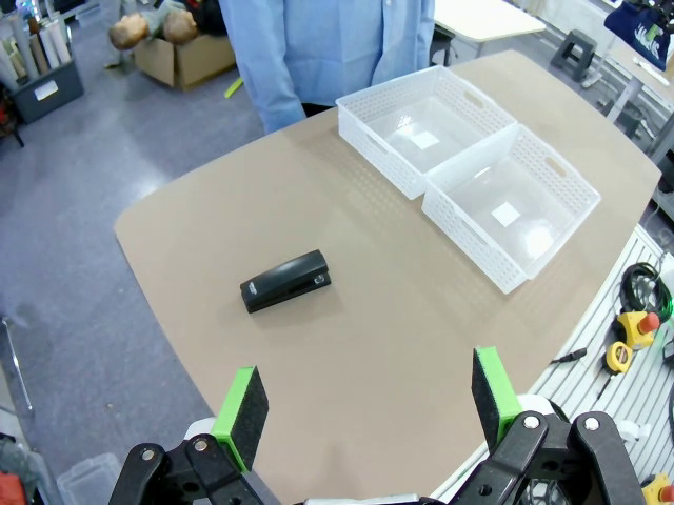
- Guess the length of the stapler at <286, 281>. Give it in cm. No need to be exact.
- 11cm.
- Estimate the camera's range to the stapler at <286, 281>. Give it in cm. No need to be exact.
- 48cm.
